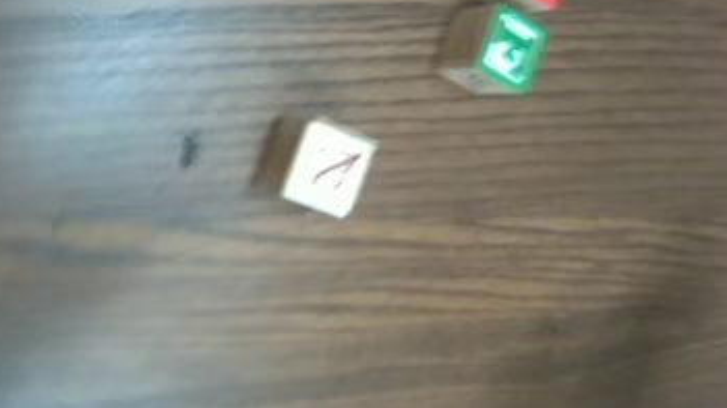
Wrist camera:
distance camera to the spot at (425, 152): 0.314 m
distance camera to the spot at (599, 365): 0.395 m
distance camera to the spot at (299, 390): 0.300 m
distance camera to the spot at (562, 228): 0.363 m
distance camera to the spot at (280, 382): 0.295 m
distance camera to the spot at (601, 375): 0.397 m
